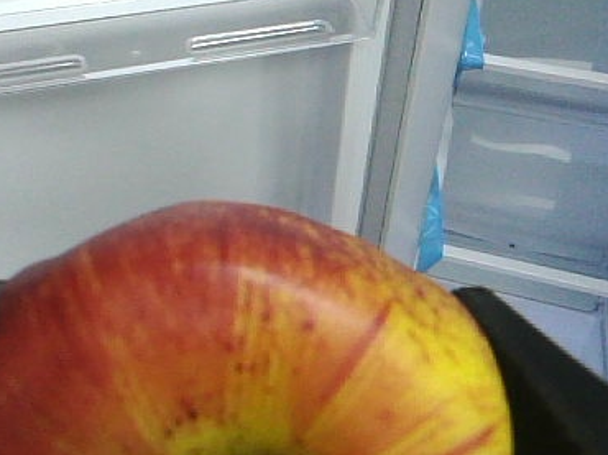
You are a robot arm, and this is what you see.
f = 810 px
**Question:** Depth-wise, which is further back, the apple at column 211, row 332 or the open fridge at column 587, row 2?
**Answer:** The open fridge.

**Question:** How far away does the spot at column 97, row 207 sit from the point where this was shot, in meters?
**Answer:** 0.57 metres.

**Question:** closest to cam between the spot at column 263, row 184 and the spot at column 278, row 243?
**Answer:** The spot at column 278, row 243.

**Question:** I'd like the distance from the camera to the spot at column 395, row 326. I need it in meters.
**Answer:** 0.09 metres.

